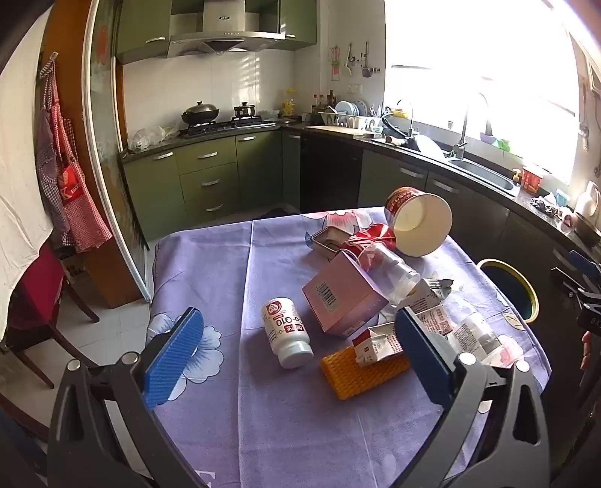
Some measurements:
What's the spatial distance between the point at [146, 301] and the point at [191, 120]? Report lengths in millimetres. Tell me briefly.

The estimated distance from the point at [191, 120] to the point at [146, 301] is 1374 mm.

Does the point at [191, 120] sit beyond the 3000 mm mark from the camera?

Nope.

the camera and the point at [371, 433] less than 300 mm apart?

Yep.

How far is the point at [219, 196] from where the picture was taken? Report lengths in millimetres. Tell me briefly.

The distance between the lens and the point at [219, 196] is 1736 mm.

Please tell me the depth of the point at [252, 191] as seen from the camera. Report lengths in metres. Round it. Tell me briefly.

The range from the camera to the point at [252, 191] is 1.88 m.

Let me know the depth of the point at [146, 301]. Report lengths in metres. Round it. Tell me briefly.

The estimated depth of the point at [146, 301] from the camera is 1.18 m.

